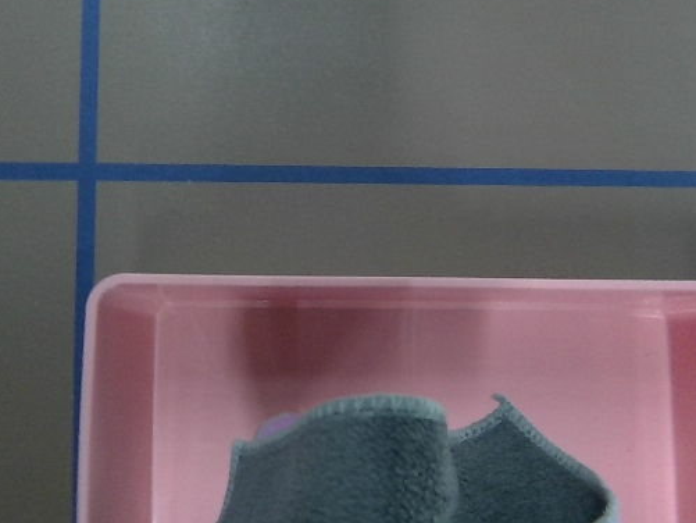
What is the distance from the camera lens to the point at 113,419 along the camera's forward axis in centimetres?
28.2

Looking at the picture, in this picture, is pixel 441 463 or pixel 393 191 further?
pixel 393 191

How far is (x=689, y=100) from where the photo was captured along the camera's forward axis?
41.3cm

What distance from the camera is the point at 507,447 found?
24.0 cm

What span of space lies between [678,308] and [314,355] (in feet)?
0.711

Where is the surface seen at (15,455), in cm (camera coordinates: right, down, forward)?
(-18.2, 10.6, 34.5)

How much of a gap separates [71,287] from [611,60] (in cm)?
35.4

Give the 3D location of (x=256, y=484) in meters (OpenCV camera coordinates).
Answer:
(-0.033, 0.081, 0.230)

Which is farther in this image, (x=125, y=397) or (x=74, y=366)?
(x=74, y=366)

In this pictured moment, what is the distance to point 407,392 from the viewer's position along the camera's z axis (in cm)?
37.3

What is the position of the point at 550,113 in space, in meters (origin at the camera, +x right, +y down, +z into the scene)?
(0.125, -0.091, 0.401)

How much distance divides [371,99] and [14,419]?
273 millimetres

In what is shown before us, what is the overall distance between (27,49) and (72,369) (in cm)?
18.5

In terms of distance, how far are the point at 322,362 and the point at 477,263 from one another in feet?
0.359

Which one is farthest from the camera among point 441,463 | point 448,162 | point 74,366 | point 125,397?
point 448,162

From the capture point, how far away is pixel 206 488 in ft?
1.154

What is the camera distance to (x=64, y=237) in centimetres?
35.7

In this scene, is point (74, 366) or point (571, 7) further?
point (571, 7)

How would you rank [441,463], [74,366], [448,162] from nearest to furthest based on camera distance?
1. [441,463]
2. [74,366]
3. [448,162]

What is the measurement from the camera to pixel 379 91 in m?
0.388

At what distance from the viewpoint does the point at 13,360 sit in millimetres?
348

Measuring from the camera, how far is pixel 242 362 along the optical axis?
14.22 inches

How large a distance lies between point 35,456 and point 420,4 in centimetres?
34.4
